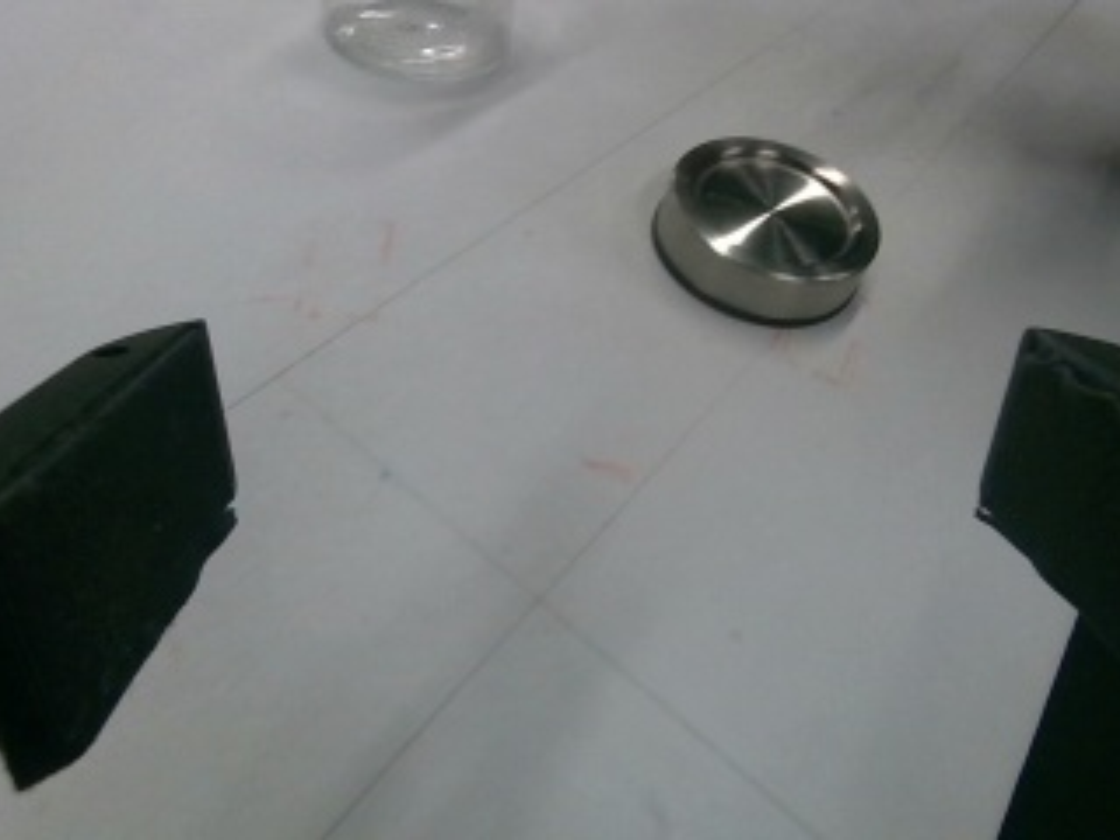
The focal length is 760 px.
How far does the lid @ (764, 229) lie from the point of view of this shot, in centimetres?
24.5
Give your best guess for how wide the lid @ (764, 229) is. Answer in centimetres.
6.9
